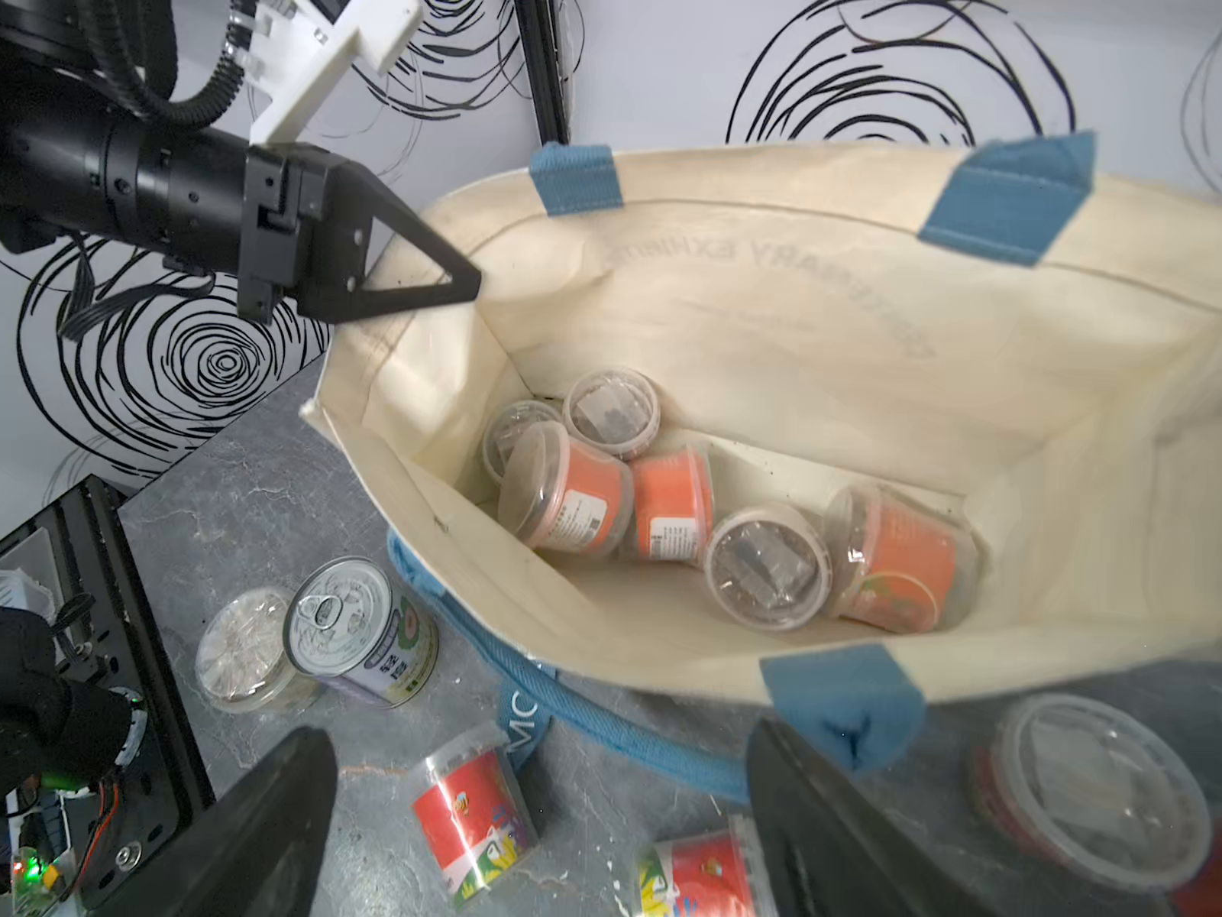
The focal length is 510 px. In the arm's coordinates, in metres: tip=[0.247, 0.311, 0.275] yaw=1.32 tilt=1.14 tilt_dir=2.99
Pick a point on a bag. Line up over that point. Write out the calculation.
Bag: at (847, 351)
Spot straight below the gripper: (636, 842)
Gap right in the image ≈ 0.142 m
Gap up in the image ≈ 0.192 m
Image right, in the arm's axes = (cos(yaw), sin(yaw)) = (cos(1.32), sin(1.32)) = (0.248, 0.969)
Image up, in the arm's axes = (-sin(yaw), cos(yaw)) = (-0.969, 0.248)
Move = gap right × image right + gap up × image up = 0.142 × (0.248, 0.969) + 0.192 × (-0.969, 0.248) = (-0.151, 0.185) m
Goal = tip + move = (0.247, 0.311) + (-0.151, 0.185) = (0.096, 0.496) m
Distance to move = √((-0.151)² + 0.185²) = 0.239 m
Lined up before the move (within 0.02 m)? 0.239 ≥ 0.02, so no
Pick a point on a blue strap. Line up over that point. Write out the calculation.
Blue strap: at (1020, 186)
Spot straight below the gripper: (636, 842)
Gap right in the image ≈ 0.165 m
Gap up in the image ≈ 0.160 m
Image right, in the arm's axes = (cos(yaw), sin(yaw)) = (cos(1.32), sin(1.32)) = (0.248, 0.969)
Image up, in the arm's axes = (-sin(yaw), cos(yaw)) = (-0.969, 0.248)
Move = gap right × image right + gap up × image up = 0.165 × (0.248, 0.969) + 0.160 × (-0.969, 0.248) = (-0.114, 0.200) m
Goal = tip + move = (0.247, 0.311) + (-0.114, 0.200) = (0.133, 0.511) m
Distance to move = √((-0.114)² + 0.200²) = 0.230 m
Lined up before the move (within 0.02 m)? 0.230 ≥ 0.02, so no
